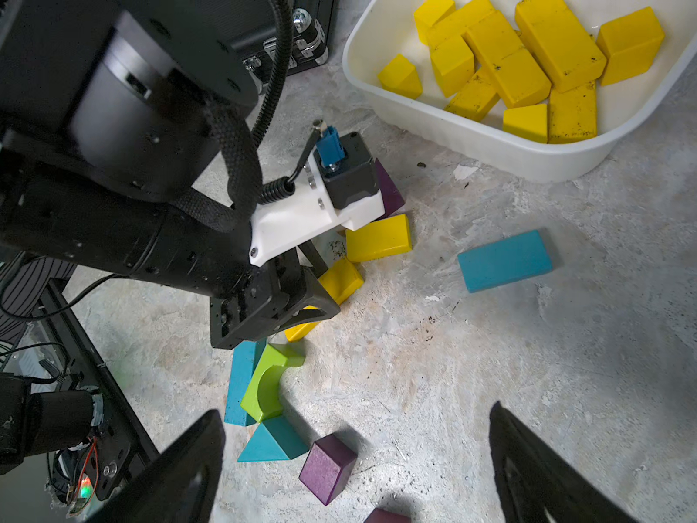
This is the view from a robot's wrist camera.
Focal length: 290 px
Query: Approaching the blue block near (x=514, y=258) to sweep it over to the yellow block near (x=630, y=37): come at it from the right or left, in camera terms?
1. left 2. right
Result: 1
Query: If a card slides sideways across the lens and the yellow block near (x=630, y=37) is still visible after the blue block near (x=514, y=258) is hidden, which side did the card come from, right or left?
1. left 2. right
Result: 1
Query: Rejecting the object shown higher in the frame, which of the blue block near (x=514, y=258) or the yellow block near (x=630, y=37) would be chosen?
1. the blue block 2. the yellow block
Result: 1
